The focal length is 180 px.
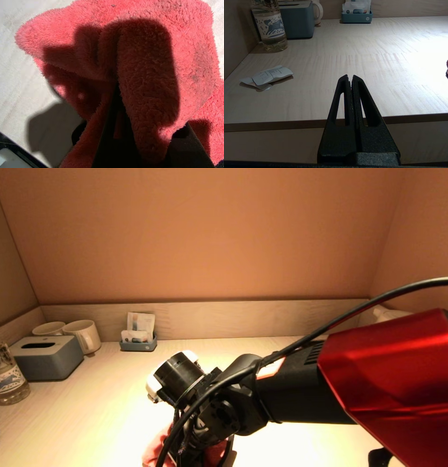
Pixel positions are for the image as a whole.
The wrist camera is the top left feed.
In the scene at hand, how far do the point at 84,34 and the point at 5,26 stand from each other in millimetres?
69

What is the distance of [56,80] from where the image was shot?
0.426 feet

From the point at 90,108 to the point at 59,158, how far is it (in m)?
0.056

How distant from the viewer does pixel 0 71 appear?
0.473ft

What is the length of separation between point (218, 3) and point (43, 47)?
130 millimetres

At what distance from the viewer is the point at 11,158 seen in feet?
0.908

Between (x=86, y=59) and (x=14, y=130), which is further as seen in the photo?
(x=14, y=130)

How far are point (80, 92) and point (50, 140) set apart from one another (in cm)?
5.2

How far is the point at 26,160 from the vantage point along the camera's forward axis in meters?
0.290

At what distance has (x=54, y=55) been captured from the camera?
0.115 m

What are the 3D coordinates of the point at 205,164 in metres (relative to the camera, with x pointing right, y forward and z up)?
(0.037, 0.067, -0.032)

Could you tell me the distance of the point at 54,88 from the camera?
0.133m

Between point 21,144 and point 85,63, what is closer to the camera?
point 85,63

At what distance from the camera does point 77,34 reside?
0.365 feet

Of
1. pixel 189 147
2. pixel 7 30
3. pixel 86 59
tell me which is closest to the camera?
pixel 189 147

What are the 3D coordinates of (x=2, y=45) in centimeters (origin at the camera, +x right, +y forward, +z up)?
(-8.2, 14.2, 2.9)

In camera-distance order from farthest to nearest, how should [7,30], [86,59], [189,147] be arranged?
1. [7,30]
2. [86,59]
3. [189,147]

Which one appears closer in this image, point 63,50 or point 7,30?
point 63,50

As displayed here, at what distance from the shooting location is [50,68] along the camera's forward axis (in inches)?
5.04

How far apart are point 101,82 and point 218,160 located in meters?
0.092

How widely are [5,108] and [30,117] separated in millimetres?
20

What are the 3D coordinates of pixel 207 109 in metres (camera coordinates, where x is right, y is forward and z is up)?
(0.064, 0.114, -0.017)

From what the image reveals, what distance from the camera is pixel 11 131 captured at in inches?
5.84
